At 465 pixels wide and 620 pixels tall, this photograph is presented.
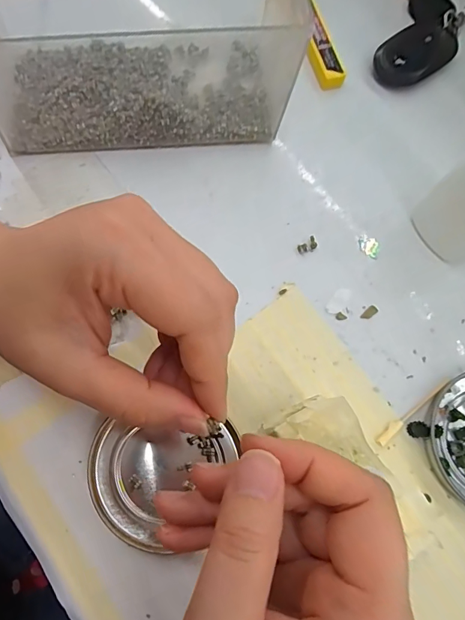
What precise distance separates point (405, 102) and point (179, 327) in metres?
0.276

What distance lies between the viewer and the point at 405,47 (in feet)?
1.083

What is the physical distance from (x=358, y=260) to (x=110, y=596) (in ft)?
0.778

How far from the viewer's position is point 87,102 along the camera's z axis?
0.873 ft

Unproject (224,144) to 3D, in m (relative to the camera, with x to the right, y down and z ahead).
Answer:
(-0.010, -0.102, 0.288)

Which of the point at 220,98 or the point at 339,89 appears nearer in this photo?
the point at 220,98

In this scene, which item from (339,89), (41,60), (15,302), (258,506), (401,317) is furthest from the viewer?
(339,89)

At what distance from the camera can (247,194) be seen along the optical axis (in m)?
0.278

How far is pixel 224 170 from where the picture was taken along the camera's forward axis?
28.2cm

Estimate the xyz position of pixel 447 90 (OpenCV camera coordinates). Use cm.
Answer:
(14.2, -14.3, 33.7)

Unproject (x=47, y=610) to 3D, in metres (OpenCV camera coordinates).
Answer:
(-0.171, 0.278, 0.306)

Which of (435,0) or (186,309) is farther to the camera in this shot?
(435,0)

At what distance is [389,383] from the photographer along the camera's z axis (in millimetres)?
239

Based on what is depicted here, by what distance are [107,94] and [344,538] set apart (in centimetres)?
27.5

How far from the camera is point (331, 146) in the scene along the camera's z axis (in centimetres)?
30.8

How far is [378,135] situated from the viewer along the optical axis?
319mm

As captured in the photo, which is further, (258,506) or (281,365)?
(281,365)

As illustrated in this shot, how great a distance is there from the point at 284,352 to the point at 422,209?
0.121m

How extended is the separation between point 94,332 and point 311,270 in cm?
15.6

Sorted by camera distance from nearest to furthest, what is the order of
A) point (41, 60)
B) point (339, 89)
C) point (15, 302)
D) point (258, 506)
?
point (258, 506), point (15, 302), point (41, 60), point (339, 89)

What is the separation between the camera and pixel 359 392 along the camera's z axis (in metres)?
0.234

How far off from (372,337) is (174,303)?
156 millimetres

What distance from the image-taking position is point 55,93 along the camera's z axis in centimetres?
26.6
